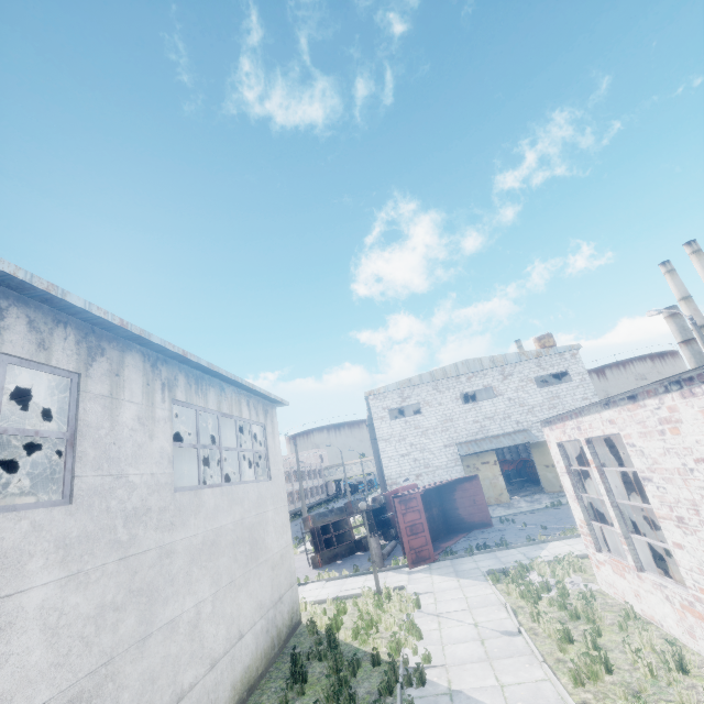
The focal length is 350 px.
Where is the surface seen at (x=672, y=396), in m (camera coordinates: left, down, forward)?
(-5.49, 0.76, 6.03)

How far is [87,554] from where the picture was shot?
17.6ft

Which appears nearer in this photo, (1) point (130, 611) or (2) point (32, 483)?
(1) point (130, 611)

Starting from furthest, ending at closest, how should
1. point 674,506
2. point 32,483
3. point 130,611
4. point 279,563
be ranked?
point 32,483 > point 279,563 > point 674,506 > point 130,611

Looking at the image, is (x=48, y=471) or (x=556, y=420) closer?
(x=556, y=420)

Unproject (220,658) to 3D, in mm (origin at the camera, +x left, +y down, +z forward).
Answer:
(2922, 6810, 7824)

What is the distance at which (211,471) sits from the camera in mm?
14555

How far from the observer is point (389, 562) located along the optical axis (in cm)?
1820

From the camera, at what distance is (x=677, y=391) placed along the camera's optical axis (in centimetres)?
591

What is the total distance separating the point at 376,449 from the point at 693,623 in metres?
30.5

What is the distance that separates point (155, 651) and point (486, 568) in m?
12.5

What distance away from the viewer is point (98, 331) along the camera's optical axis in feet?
21.6

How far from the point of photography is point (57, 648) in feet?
15.3

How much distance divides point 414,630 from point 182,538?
687 cm

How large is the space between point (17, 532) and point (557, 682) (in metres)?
9.36

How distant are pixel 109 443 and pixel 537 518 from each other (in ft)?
76.5

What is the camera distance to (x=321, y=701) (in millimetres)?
7617

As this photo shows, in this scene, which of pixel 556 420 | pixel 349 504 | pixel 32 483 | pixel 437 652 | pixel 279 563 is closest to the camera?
pixel 437 652

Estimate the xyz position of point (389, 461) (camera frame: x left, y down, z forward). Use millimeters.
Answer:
(-3255, 9386, 30188)

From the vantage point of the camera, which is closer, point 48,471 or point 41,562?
point 41,562

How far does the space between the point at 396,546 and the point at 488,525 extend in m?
5.77

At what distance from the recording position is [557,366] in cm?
3028

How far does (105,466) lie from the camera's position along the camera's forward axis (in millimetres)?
6051
